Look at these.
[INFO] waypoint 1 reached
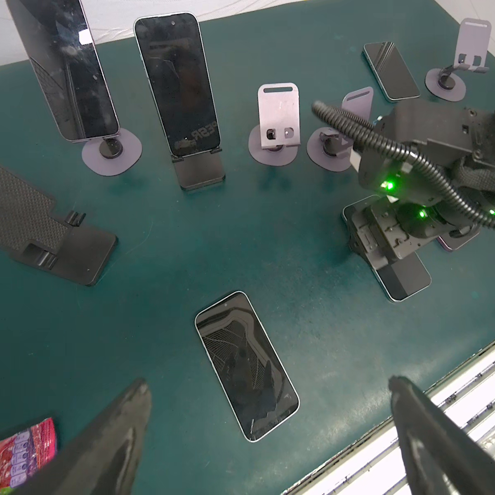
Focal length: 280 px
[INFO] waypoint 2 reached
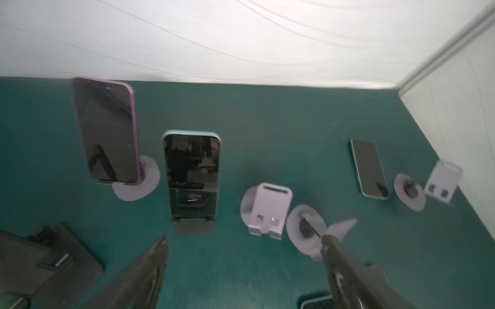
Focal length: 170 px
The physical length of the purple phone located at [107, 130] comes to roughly 5.8 in.
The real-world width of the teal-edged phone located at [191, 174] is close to 2.7 in.
